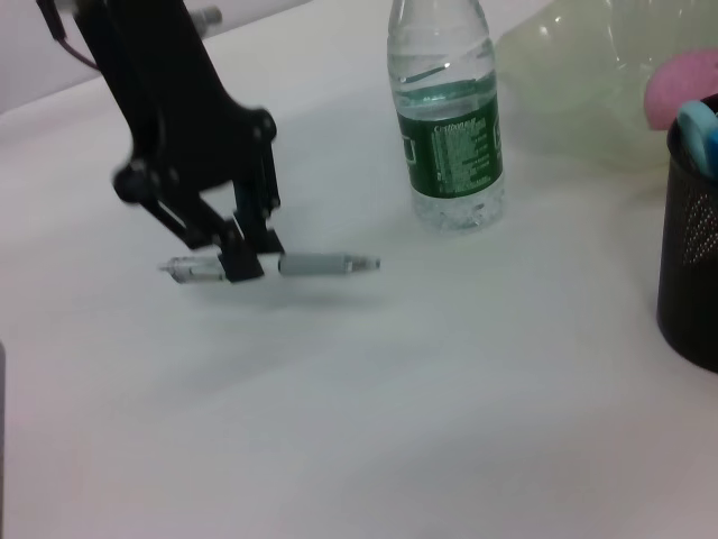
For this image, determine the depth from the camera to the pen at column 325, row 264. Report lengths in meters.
0.357 m

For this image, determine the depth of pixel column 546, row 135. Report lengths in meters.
0.499 m

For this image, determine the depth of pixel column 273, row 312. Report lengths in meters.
0.410 m

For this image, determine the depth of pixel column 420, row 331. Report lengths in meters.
0.374 m

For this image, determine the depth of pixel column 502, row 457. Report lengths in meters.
0.304 m

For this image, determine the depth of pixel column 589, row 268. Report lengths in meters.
0.384 m

